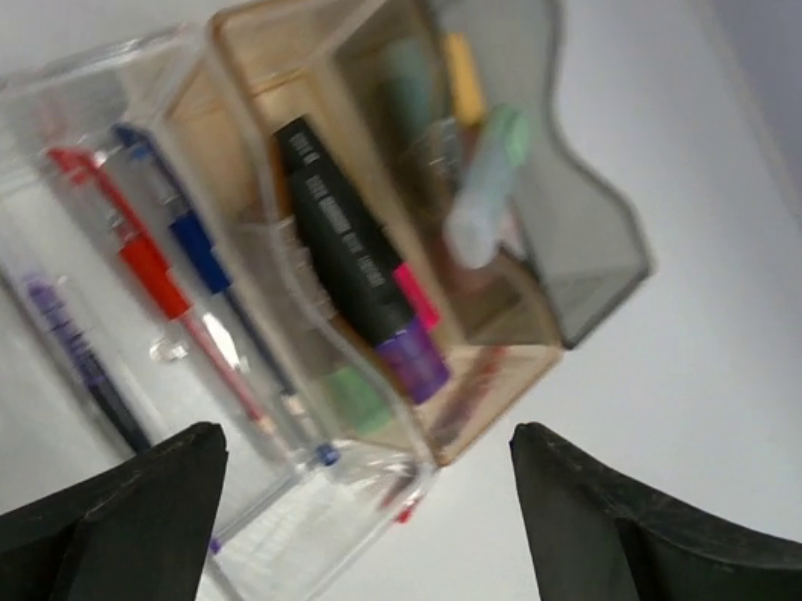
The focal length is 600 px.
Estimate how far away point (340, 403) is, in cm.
24.4
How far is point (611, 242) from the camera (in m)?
0.293
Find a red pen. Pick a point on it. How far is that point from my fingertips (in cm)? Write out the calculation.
Where the fingertips would meet: pixel (367, 434), depth: about 14.9 cm
Red pen: pixel (101, 193), depth: about 20.6 cm
Forward = object depth - fingertip depth = 20.6 - 14.9 = 5.7 cm
Right of the fingertips: about -9.5 cm
Down from the fingertips: about -7.7 cm
Distance = sqrt(forward^2 + right^2 + down^2) = sqrt(5.7^2 + (-9.5)^2 + (-7.7)^2) = 13.5 cm
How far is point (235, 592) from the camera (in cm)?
23.4
